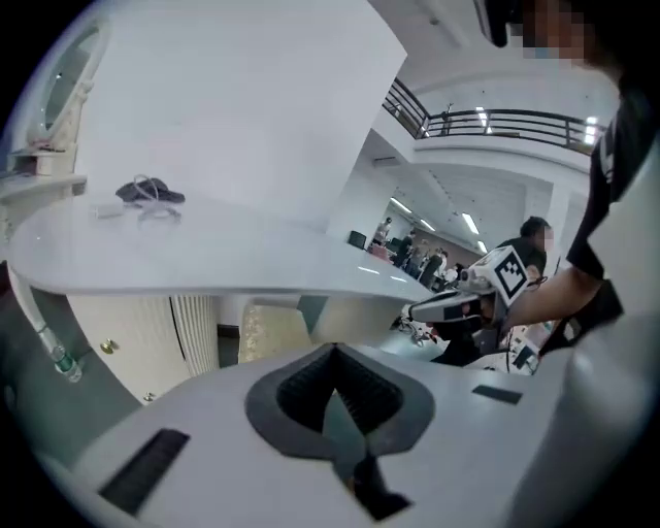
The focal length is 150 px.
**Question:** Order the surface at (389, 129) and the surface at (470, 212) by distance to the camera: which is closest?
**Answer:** The surface at (389, 129).

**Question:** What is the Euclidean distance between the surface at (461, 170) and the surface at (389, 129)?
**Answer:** 1.37 m.

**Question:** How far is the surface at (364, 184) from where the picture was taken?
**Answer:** 3.25 m.

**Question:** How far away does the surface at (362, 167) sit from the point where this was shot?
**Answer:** 3.10 m.

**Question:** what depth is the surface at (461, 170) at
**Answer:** 1.86 m.

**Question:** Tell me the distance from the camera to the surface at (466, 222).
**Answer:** 3.26 m.

